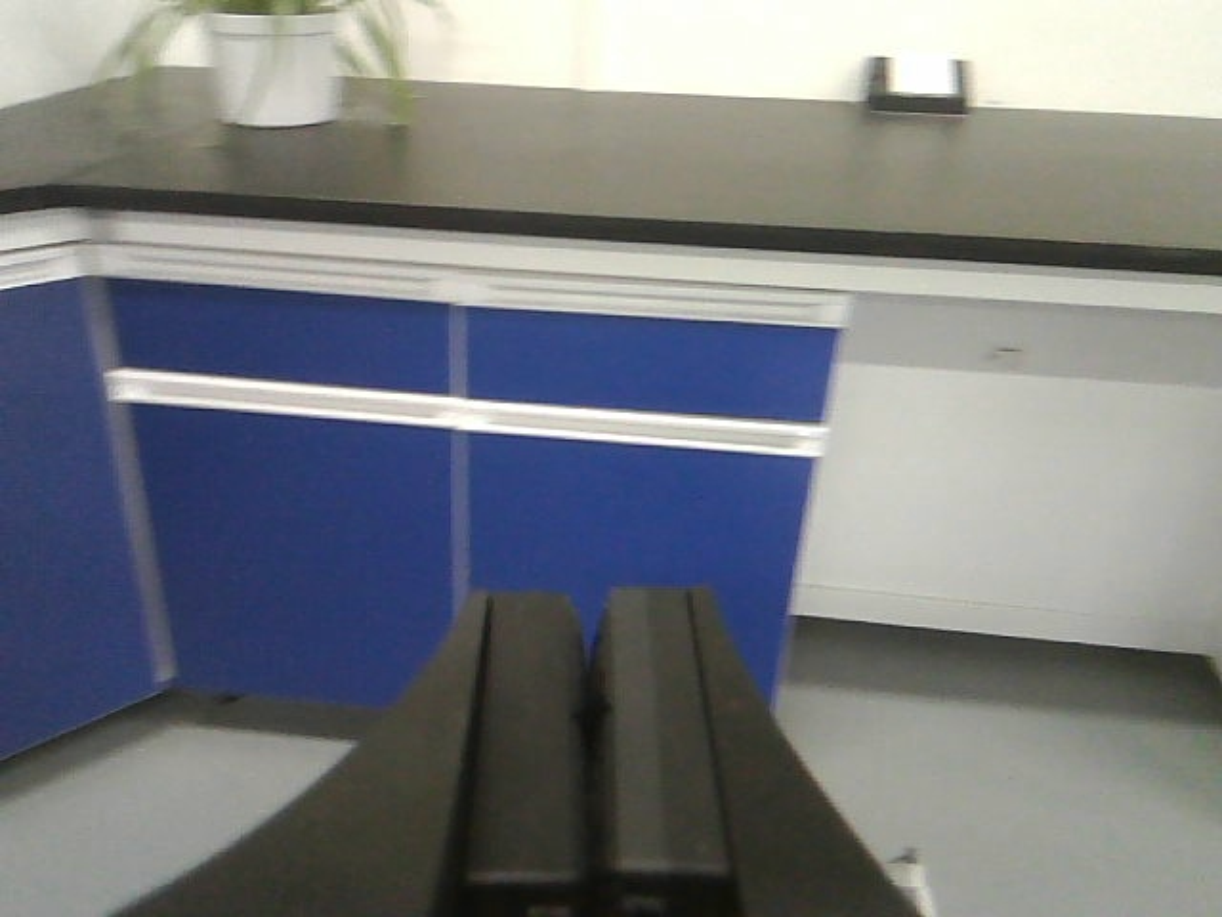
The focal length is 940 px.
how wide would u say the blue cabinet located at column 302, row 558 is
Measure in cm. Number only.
34.8
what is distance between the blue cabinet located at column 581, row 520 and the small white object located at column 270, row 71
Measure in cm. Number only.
67.2
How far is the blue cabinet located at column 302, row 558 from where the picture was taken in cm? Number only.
112.5
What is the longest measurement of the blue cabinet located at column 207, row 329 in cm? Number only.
35.4
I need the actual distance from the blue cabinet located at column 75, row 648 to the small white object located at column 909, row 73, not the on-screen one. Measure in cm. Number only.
134.2
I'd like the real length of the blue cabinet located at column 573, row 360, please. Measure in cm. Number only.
36.6
